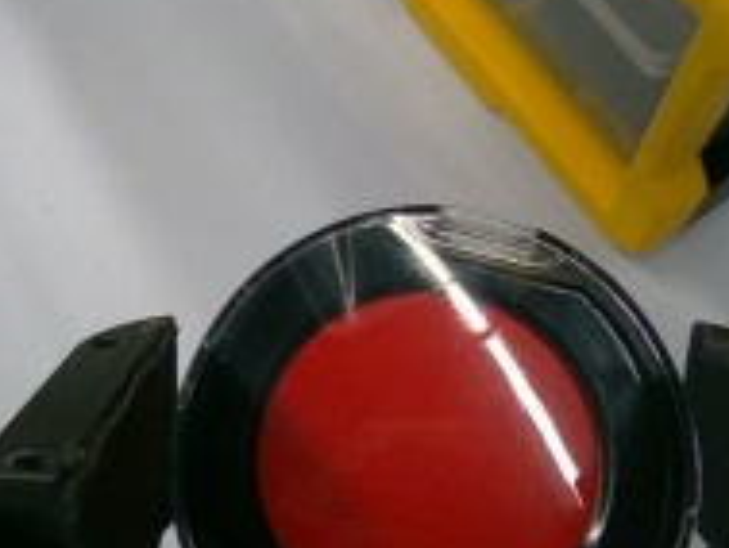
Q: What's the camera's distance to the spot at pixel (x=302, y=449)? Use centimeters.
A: Depth: 8.2 cm.
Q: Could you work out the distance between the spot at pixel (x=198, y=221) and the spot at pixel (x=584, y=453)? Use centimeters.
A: Roughly 23.4 cm.
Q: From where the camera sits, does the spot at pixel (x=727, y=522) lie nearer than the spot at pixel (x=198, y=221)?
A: yes
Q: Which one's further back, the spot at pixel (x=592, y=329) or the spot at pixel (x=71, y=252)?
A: The spot at pixel (x=71, y=252) lies farther out.
